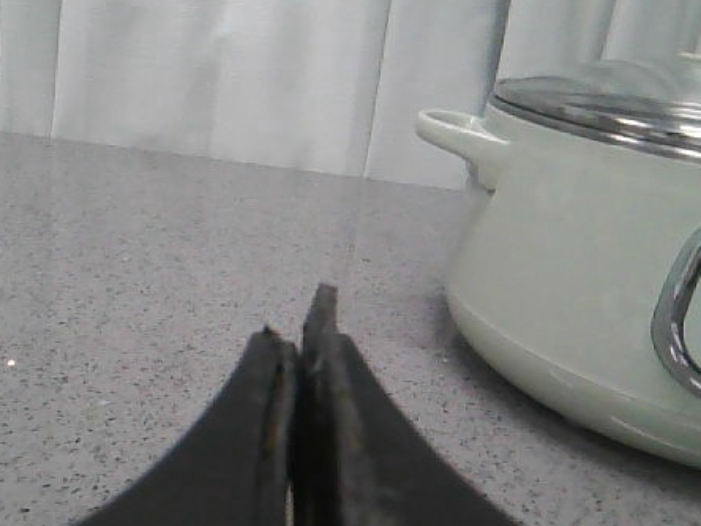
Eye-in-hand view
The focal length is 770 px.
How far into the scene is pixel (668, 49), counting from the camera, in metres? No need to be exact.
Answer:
0.77 metres
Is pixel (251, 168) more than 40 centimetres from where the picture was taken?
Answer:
Yes
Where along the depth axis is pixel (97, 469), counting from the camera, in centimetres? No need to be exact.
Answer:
28 centimetres
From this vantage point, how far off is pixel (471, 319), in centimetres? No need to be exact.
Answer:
38 centimetres
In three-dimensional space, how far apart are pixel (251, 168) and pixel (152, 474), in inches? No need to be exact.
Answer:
28 inches
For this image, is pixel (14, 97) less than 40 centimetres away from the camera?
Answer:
No
